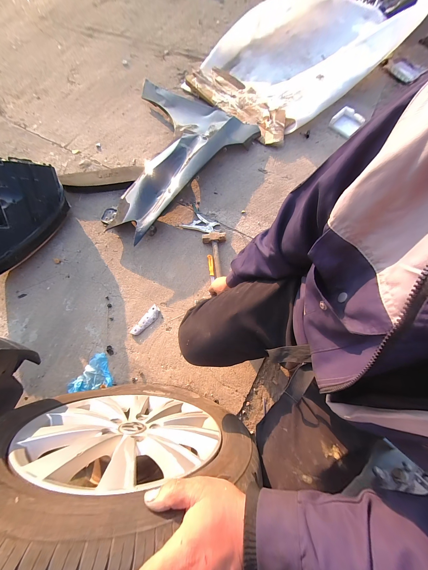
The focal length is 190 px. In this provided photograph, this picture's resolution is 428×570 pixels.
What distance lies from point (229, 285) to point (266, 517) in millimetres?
499

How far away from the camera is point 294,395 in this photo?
0.33 m

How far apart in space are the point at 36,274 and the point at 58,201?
0.34 meters

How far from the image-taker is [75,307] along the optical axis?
793mm

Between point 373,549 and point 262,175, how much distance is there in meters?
1.21

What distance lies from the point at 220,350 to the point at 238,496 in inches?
9.24

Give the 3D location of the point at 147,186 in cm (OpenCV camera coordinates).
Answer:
(-30.1, -44.5, 85.1)

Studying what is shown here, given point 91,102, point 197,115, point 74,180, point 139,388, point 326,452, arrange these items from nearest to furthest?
point 326,452
point 139,388
point 74,180
point 197,115
point 91,102

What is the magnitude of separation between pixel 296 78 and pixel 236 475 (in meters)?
1.87

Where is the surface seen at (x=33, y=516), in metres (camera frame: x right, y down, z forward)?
(-0.201, 0.258, 0.210)

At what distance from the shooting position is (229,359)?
465mm

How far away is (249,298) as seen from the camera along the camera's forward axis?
45.1cm

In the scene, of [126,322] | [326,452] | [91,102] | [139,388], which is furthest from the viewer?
[91,102]

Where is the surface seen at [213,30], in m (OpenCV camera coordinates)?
(-0.006, -2.004, 1.478)

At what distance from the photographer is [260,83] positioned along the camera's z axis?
1200 mm

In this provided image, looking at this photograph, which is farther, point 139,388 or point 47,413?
point 139,388

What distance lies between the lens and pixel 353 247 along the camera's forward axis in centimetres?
21.7

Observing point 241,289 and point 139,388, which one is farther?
point 139,388

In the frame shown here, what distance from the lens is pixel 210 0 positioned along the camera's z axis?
155.1 cm

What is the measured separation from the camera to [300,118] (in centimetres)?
106.1

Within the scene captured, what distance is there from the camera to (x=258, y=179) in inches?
39.74

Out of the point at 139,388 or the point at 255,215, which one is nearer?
the point at 139,388

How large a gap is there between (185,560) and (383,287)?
0.34 meters
